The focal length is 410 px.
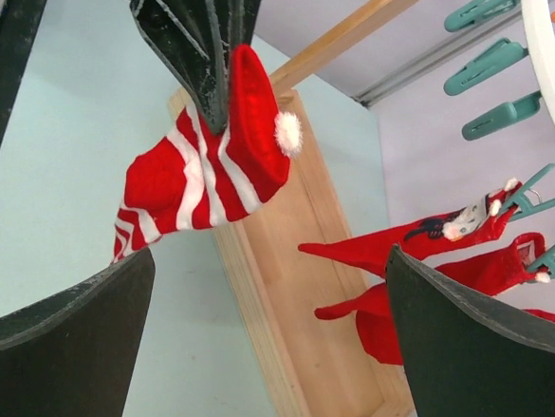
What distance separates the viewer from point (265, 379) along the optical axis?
54.1 cm

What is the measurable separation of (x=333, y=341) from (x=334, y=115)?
465 mm

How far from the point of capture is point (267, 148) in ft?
0.62

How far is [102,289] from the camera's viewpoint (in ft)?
0.34

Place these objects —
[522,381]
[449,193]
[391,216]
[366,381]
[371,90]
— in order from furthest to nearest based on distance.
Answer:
[371,90]
[391,216]
[449,193]
[366,381]
[522,381]

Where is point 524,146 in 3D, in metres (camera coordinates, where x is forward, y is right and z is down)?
(0.711, 0.429, -0.107)

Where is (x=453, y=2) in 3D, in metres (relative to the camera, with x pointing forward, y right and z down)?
(0.784, 0.338, -0.394)

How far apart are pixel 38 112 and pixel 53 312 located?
44.9cm

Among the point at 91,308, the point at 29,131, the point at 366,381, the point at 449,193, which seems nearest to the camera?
the point at 91,308

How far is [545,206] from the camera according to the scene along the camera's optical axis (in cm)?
30.8

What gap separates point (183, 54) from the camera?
223mm

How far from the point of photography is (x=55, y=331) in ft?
0.26

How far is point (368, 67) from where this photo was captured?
3.099ft

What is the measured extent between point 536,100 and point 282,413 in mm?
455

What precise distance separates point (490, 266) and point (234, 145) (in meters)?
0.26

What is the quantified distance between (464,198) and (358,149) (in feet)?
0.79

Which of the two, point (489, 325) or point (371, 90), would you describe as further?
point (371, 90)

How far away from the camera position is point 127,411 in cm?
42.1

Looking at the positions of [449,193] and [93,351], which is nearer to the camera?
[93,351]

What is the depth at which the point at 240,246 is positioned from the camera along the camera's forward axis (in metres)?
0.53

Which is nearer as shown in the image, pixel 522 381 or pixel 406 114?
pixel 522 381

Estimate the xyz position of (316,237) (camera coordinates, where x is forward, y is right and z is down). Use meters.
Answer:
(0.698, 0.066, 0.050)

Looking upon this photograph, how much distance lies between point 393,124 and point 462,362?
0.92m
